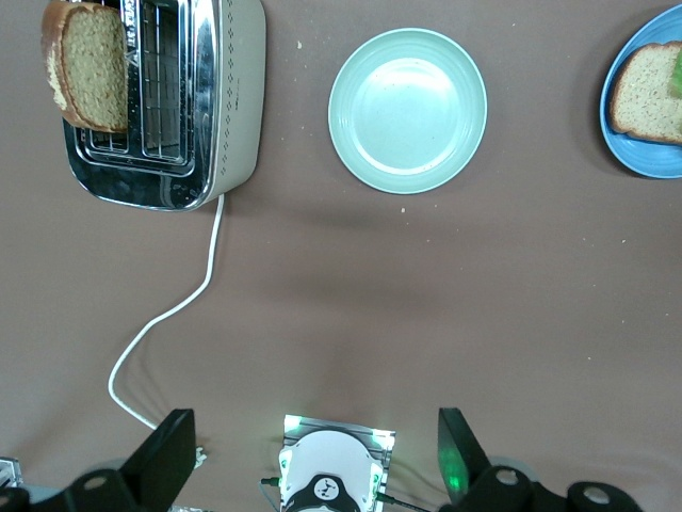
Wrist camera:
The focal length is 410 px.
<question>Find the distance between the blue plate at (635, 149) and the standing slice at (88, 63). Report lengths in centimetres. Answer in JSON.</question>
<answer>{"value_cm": 62.1}</answer>
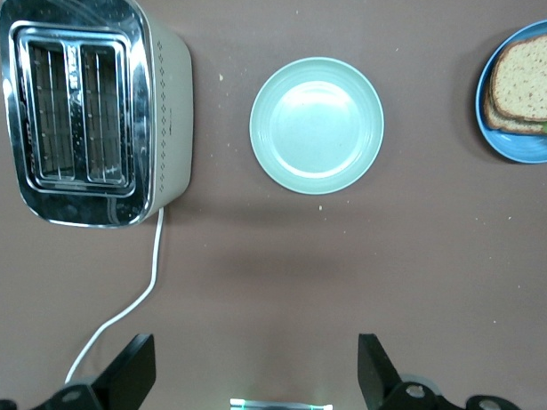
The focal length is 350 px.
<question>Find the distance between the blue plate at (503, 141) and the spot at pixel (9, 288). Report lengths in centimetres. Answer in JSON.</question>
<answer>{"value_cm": 86.7}</answer>
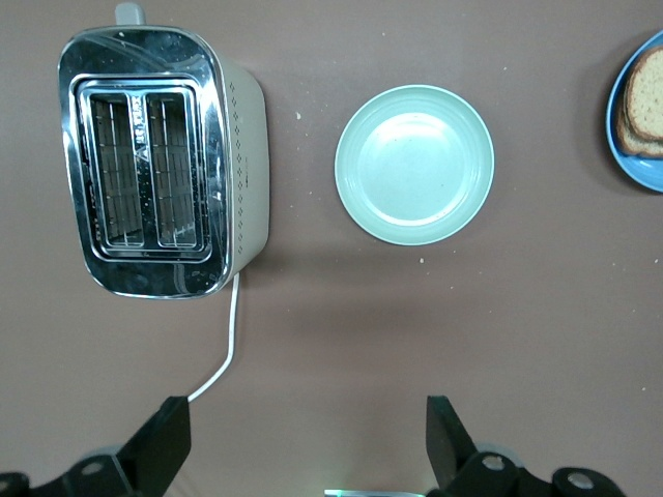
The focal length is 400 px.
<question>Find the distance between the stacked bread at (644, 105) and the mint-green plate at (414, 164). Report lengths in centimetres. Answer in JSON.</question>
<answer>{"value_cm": 26.9}</answer>
